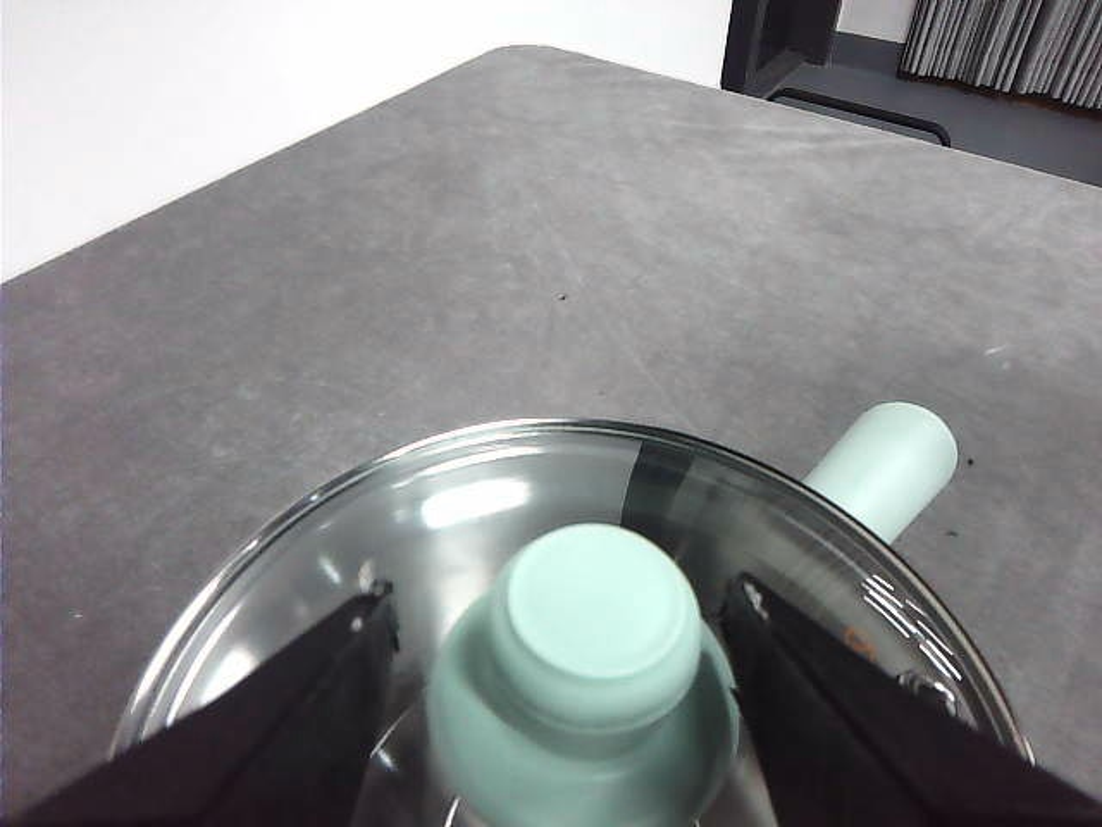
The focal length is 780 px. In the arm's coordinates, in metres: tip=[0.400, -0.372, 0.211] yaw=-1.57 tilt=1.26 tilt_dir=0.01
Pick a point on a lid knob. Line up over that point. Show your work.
Lid knob: pixel (586, 640)
Where the gripper would land: (570, 602)
Error right in the image ~ 0.002 m
Error up in the image ~ -0.016 m
Image right, in the arm's axes = (cos(yaw), sin(yaw)) = (cos(-1.57), sin(-1.57)) = (0.001, -1.000)
Image up, in the arm's axes = (-sin(yaw), cos(yaw)) = (1.000, 0.001)
Move = error right * image right + error up * image up = 0.002 * (0.001, -1.000) + (-0.016) * (1.000, 0.001) = (-0.016, -0.002) m
New position = tip + move = (0.400, -0.372) + (-0.016, -0.002) = (0.384, -0.374) m
Distance to move = sqrt((-0.016)**2 + (-0.002)**2) = 0.016 m
Already lined up (within 0.02 m)? 0.016 < 0.02, so yes
